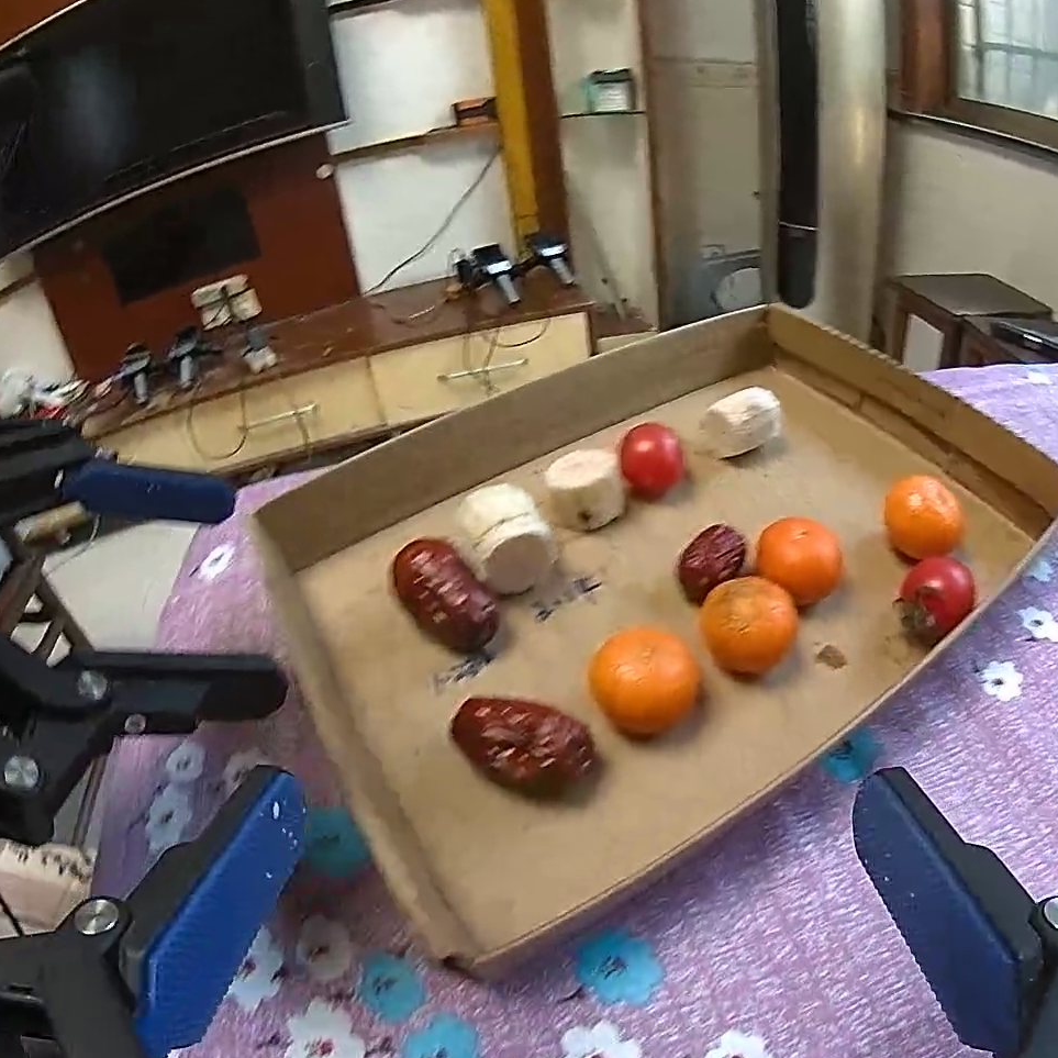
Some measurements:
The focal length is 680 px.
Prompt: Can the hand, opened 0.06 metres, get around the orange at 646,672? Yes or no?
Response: yes

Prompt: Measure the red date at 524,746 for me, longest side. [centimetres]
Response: 4.5

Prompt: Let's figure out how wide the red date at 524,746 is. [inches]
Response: 1.0

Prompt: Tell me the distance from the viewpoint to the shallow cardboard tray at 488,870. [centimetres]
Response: 18.2

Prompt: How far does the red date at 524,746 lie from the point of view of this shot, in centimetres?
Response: 18.8

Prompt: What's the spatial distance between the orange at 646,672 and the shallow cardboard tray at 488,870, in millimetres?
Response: 75

